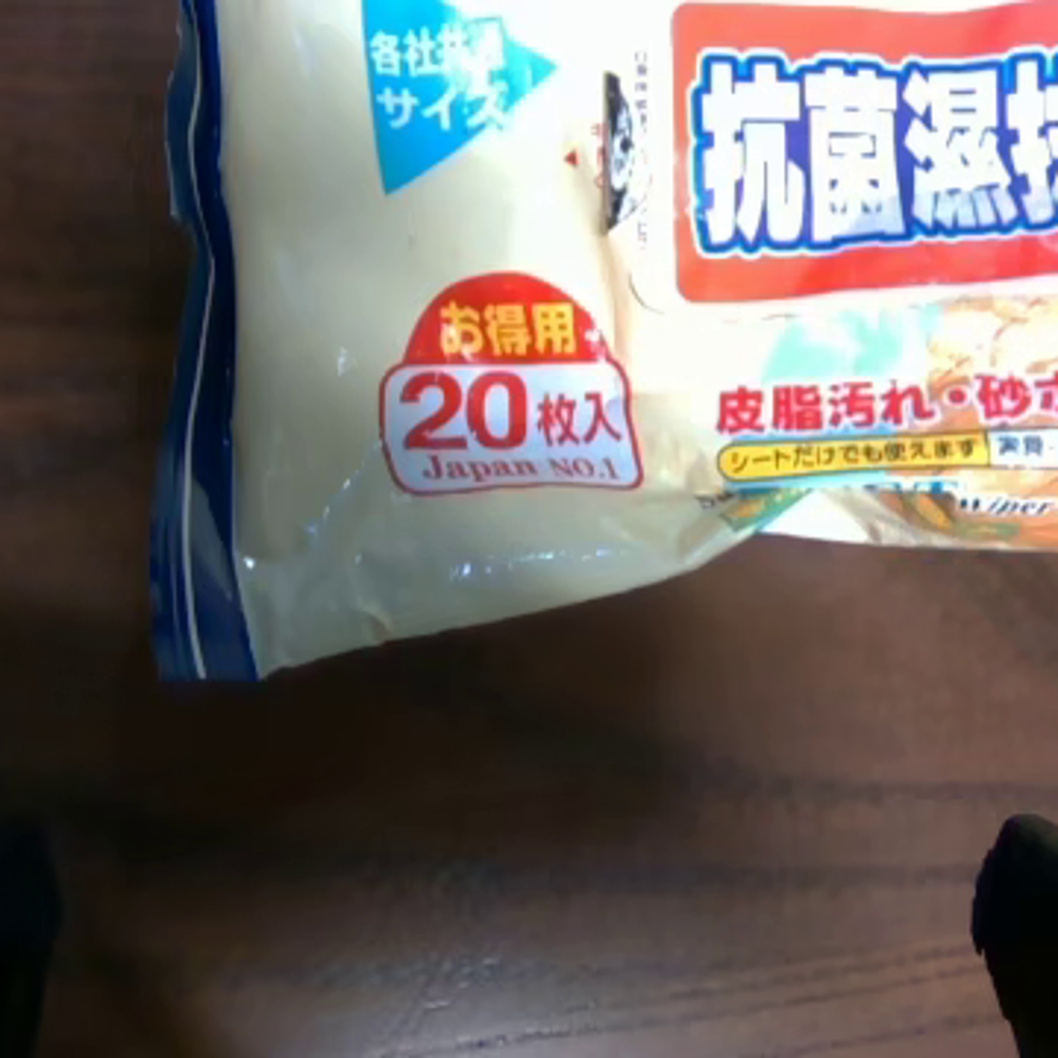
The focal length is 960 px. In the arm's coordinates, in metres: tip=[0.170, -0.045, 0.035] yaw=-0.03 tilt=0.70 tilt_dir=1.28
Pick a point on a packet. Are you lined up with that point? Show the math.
Packet: at (918, 274)
Going straight down, the gripper lands at: (432, 827)
Error right in the picture ~ 0.059 m
Error up in the picture ~ 0.076 m
Picture right, in the arm's axes = (cos(yaw), sin(yaw)) = (cos(-0.03), sin(-0.03)) = (1.000, -0.030)
Picture up, in the arm's axes = (-sin(yaw), cos(yaw)) = (0.030, 1.000)
Move = error right * picture right + error up * picture up = 0.059 * (1.000, -0.030) + 0.076 * (0.030, 1.000) = (0.061, 0.074) m
Goal = tip + move = (0.170, -0.045) + (0.061, 0.074) = (0.231, 0.029) m
Distance to move = sqrt(0.061**2 + 0.074**2) = 0.096 m
Lined up (within 0.02 m)? 0.096 >= 0.02, so no
